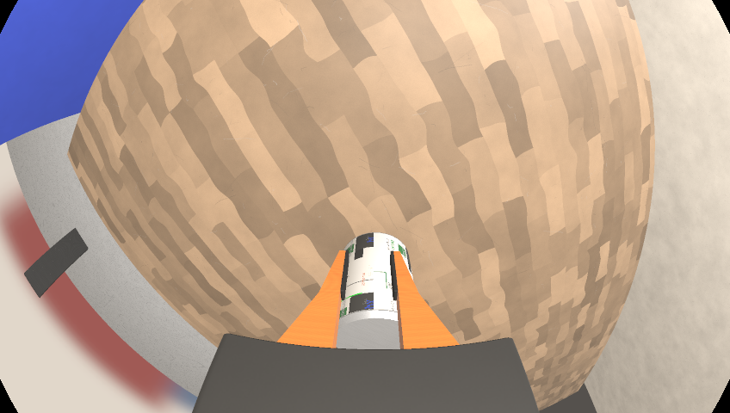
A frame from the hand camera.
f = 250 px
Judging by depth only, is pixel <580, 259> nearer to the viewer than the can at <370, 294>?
no

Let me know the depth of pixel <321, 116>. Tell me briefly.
The camera sees pixel <321, 116> at a depth of 0.209 m.

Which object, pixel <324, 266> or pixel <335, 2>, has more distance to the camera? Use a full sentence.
Depth comparison of pixel <324, 266> and pixel <335, 2>: the farther is pixel <324, 266>.

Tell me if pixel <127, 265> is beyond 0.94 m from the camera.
yes

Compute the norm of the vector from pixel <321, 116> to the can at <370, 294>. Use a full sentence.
The real-world distance between pixel <321, 116> and the can at <370, 294> is approximately 0.153 m.

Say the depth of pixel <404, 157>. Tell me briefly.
The camera's distance to pixel <404, 157> comes out to 0.224 m.

